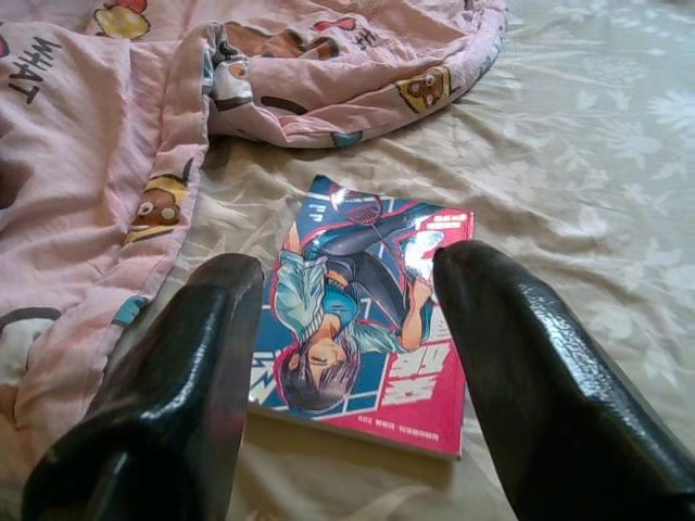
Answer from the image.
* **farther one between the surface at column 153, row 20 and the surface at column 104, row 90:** the surface at column 153, row 20
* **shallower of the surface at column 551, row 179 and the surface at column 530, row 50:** the surface at column 551, row 179
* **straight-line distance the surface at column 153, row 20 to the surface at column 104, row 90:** 27.4 centimeters
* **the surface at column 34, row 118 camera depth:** 37.5 centimeters
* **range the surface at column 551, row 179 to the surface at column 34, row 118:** 48.5 centimeters
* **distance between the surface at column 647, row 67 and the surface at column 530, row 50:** 16.1 centimeters
